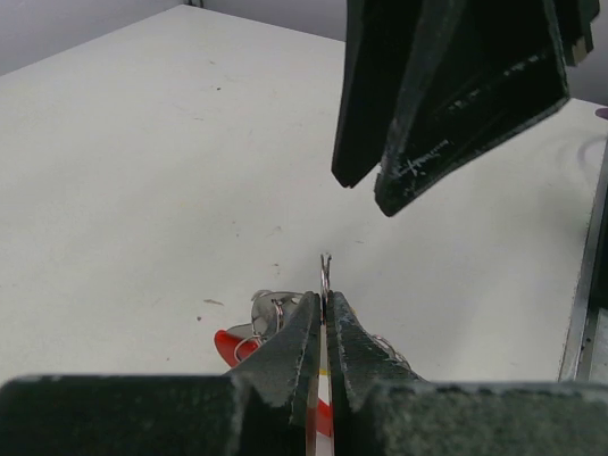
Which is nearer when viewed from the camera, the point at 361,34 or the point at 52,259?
the point at 361,34

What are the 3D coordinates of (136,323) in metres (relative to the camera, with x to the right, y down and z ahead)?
(-0.117, 0.067, 0.314)

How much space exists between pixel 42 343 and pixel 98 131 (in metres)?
0.271

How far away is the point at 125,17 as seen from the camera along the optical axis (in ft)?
2.439

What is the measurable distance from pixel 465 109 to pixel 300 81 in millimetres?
453

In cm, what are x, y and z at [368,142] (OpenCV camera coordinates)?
(2.9, -3.8, 19.9)

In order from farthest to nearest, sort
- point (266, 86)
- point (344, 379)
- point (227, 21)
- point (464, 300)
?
point (227, 21), point (266, 86), point (464, 300), point (344, 379)

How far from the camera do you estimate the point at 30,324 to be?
31.3 centimetres

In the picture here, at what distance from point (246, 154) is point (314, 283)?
186 millimetres

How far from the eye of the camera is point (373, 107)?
0.193m

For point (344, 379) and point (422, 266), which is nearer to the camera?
point (344, 379)

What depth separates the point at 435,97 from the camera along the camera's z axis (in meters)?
0.154

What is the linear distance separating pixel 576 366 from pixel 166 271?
30.4 centimetres

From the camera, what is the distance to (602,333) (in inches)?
12.08

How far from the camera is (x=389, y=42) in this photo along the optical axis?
0.184 meters

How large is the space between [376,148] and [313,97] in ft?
1.232

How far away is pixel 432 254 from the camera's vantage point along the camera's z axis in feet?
1.185

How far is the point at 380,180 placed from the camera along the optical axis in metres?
0.168

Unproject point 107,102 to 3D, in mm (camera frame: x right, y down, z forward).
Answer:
(-233, -148, 544)

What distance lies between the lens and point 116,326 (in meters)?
0.312

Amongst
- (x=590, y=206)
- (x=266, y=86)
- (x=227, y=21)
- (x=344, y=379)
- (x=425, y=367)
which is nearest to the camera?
(x=344, y=379)

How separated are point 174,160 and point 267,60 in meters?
0.253

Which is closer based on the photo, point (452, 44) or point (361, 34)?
point (452, 44)
